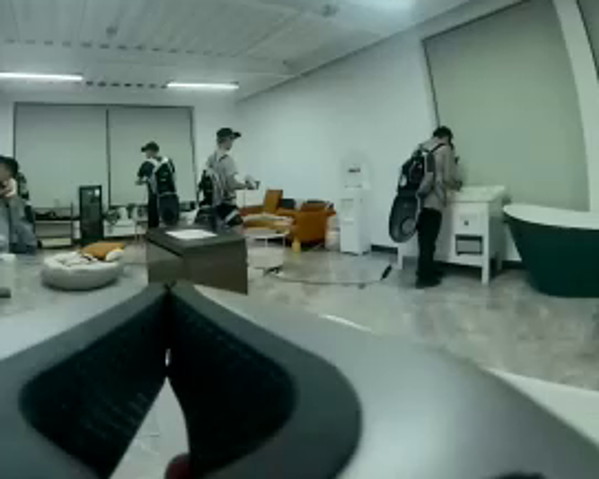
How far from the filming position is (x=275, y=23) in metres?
3.306

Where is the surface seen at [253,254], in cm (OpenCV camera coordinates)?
(-53.4, 19.2, 407.9)

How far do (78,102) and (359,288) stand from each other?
4.973m

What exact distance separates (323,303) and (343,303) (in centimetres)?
16.9

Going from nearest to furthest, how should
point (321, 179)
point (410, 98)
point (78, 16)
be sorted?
point (78, 16)
point (410, 98)
point (321, 179)

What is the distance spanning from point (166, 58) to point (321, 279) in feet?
10.968

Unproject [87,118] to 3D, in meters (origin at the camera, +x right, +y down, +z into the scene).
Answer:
(-3.501, -1.901, 4.556)

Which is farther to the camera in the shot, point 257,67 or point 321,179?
point 321,179

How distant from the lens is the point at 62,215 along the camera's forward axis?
4637 millimetres

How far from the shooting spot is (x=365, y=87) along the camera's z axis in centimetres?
423.3

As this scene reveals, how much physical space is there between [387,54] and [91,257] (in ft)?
14.103

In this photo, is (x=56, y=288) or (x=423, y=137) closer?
(x=56, y=288)

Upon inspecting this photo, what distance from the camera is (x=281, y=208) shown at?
576.5cm

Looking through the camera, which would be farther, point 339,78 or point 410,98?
point 339,78

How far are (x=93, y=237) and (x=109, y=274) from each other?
187.5 centimetres

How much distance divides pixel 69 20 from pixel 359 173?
3.919 m

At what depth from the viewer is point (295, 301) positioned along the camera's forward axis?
319.1cm

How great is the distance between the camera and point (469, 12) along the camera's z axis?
119.70 inches

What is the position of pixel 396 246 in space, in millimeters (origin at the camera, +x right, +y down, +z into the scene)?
(1202, 106, 4459)

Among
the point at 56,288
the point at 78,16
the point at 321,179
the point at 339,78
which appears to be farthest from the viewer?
the point at 321,179

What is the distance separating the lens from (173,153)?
5532 millimetres

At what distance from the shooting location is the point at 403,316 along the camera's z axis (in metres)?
2.831

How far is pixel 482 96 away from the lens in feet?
10.929
